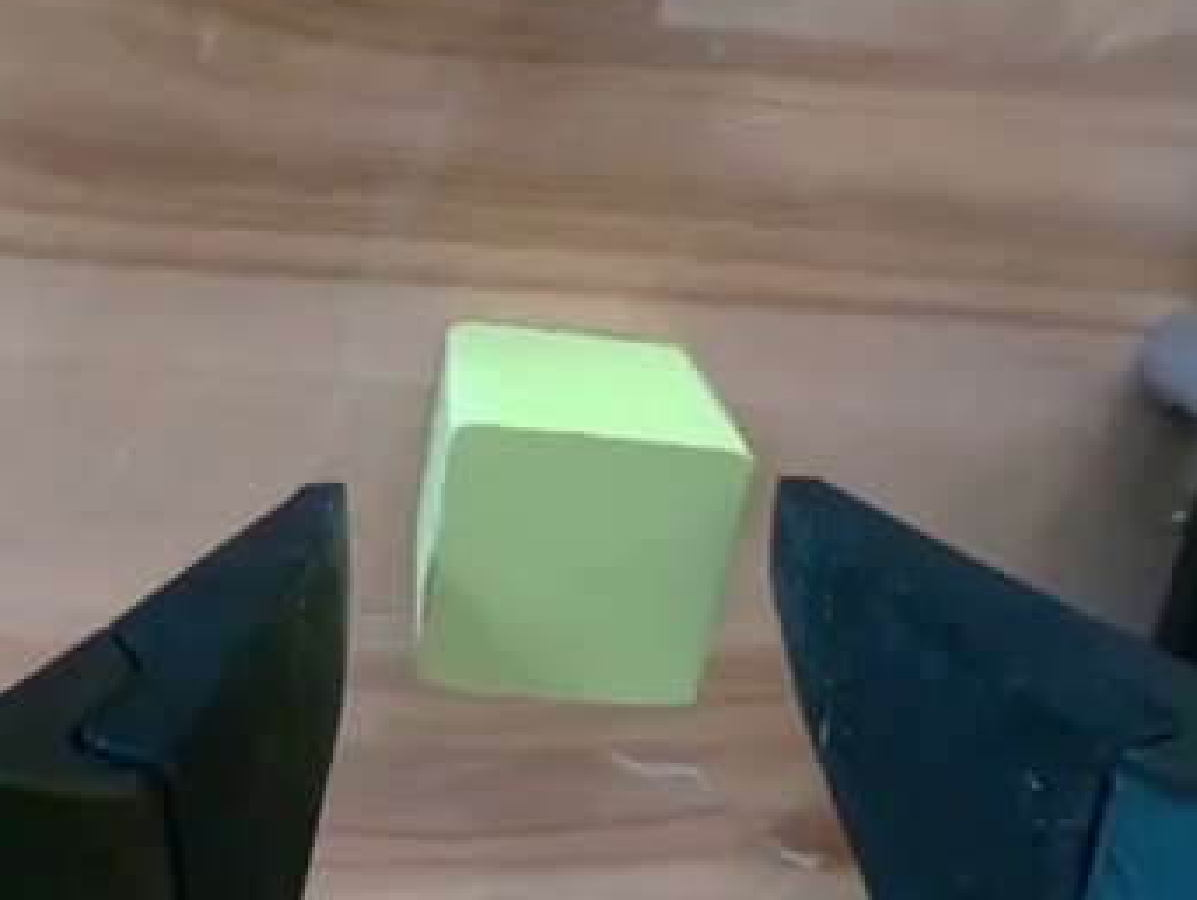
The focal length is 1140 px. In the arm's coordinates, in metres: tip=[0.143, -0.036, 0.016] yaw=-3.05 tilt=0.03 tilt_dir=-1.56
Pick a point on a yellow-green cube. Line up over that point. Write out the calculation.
Yellow-green cube: at (579, 513)
Going straight down, the gripper lands at: (572, 521)
Offset right in the image ≈ 0.001 m
Offset up in the image ≈ 0.001 m
Image right, in the arm's axes = (cos(yaw), sin(yaw)) = (cos(-3.05), sin(-3.05)) = (-0.996, -0.091)
Image up, in the arm's axes = (-sin(yaw), cos(yaw)) = (0.091, -0.996)
Move = offset right × image right + offset up × image up = 0.001 × (-0.996, -0.091) + 0.001 × (0.091, -0.996) = (-0.001, -0.001) m
Goal = tip + move = (0.143, -0.036) + (-0.001, -0.001) = (0.142, -0.037) m
Distance to move = √((-0.001)² + (-0.001)²) = 0.001 m
Lined up to begin with (within 0.02 m)? 0.001 < 0.02, so yes
